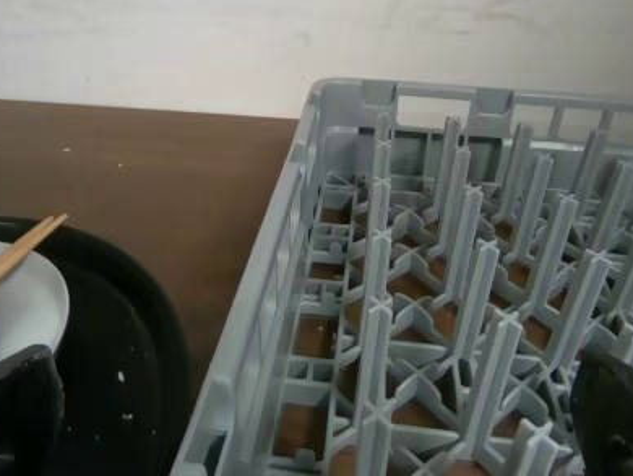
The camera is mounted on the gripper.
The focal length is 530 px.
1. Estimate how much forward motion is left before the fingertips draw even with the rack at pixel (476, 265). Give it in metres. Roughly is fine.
About 0.15 m.
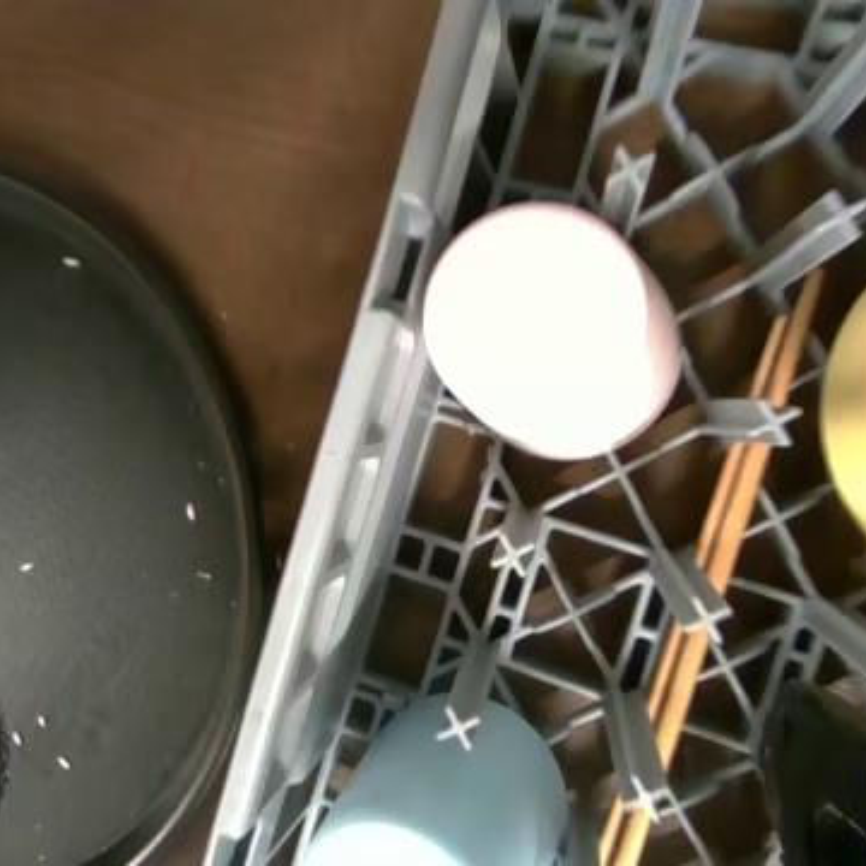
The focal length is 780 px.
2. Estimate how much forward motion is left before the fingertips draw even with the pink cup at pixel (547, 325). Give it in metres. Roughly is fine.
About 0.12 m.
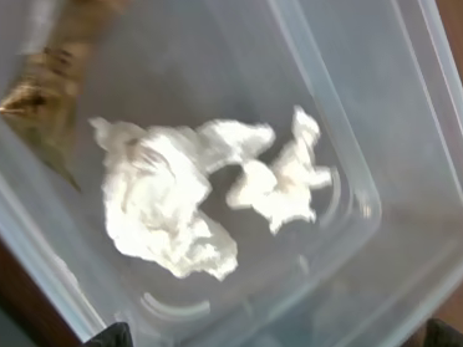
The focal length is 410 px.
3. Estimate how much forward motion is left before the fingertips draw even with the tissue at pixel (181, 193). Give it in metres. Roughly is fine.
About 0.10 m.
